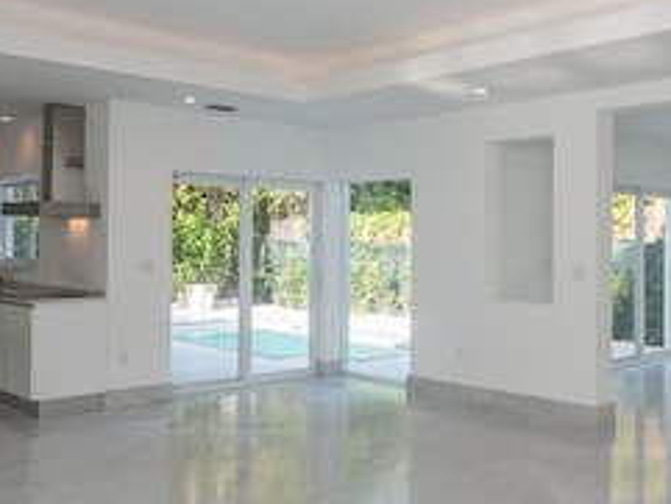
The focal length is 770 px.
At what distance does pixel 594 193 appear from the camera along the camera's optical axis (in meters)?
5.76

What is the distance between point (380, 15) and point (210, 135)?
9.23 feet

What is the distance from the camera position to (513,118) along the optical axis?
20.8 feet

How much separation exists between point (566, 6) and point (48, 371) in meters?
4.91

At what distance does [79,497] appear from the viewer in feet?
15.1

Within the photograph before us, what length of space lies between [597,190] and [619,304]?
10.9 feet

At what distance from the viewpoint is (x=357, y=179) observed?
7.97m

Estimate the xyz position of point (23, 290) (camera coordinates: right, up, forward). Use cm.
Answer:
(-281, -35, 777)

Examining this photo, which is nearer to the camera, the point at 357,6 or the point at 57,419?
the point at 357,6

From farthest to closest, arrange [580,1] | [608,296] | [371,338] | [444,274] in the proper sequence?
[371,338] → [444,274] → [608,296] → [580,1]

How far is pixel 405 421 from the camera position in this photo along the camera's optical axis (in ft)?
20.2

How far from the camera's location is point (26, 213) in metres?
7.34

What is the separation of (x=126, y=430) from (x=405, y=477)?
246 centimetres

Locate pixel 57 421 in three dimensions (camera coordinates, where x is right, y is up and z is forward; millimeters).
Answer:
(-2117, -1328, 6563)

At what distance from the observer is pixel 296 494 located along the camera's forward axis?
4458 mm

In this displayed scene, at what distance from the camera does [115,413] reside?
22.4 feet

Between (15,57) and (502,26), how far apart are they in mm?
3206

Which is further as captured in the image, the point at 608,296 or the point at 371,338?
the point at 371,338

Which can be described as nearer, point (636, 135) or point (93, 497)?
point (93, 497)

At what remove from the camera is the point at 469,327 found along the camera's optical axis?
268 inches

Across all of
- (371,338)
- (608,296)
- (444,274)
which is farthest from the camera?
(371,338)

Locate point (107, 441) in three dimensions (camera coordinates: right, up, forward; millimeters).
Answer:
(-1558, -1337, 5864)

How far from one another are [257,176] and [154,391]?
2.21 meters
